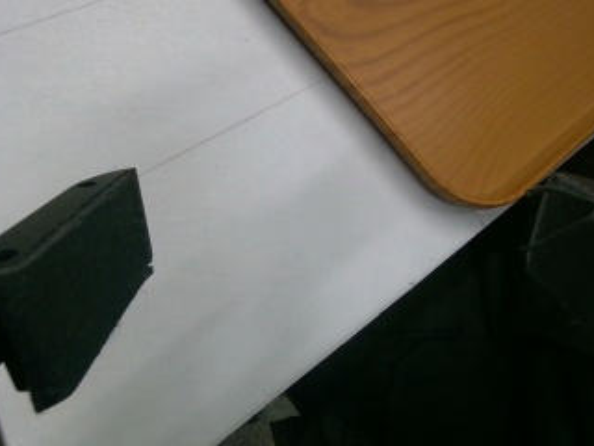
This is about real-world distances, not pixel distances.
How far is point [32, 121] to point [401, 251]? A rough figure will do.
Roughly 7 inches in a straight line.
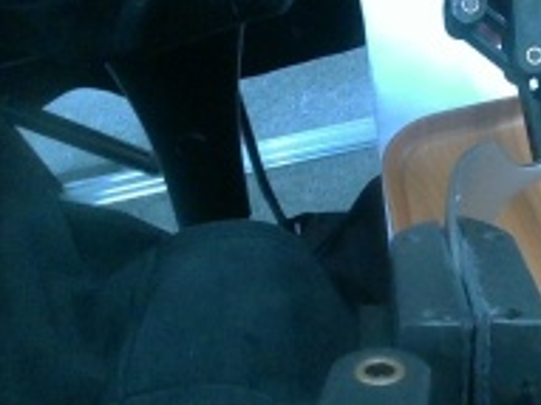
How far is point [423, 281] to point [191, 349]? A rough figure will do.
Roughly 7 inches in a straight line.
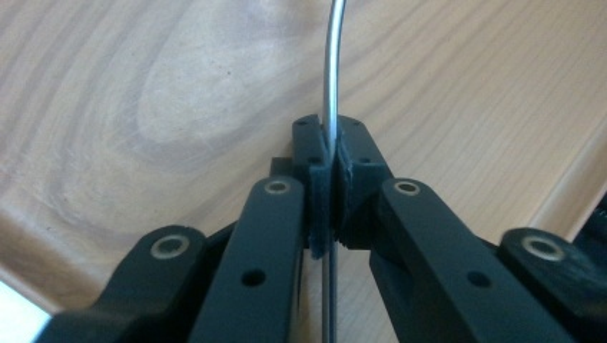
How far is point [282, 296] to point [198, 43]? A rough figure will do.
Roughly 3 inches in a straight line.
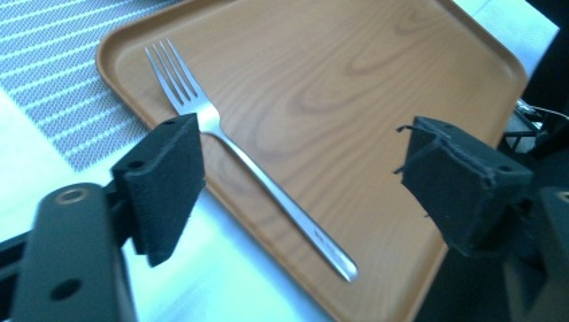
How far is point [297, 40] to point [184, 254]? A rough figure will do.
Roughly 8 inches in a straight line.
